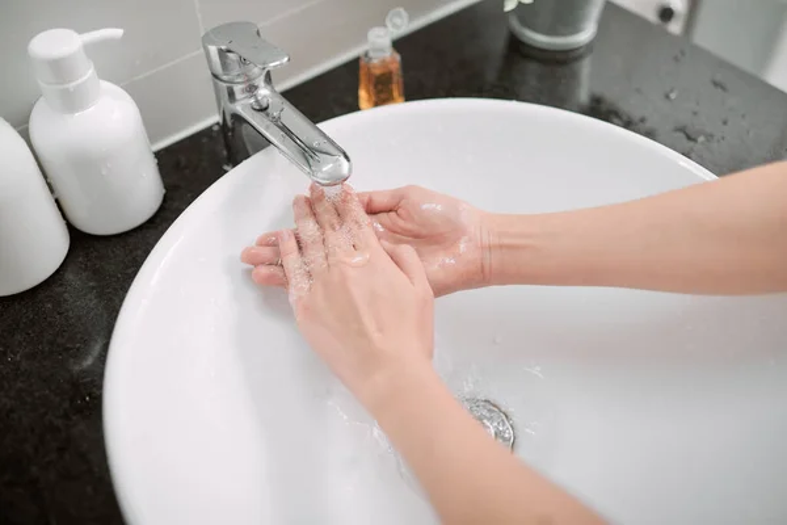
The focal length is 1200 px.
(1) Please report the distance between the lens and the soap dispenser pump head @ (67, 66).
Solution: 32.9 inches
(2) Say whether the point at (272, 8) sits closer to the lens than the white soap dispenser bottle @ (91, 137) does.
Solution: Nope
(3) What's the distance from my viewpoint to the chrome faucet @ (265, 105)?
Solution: 35.8 inches
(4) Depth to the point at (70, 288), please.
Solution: 36.3 inches
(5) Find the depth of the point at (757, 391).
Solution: 34.9 inches
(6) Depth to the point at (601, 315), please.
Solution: 37.3 inches
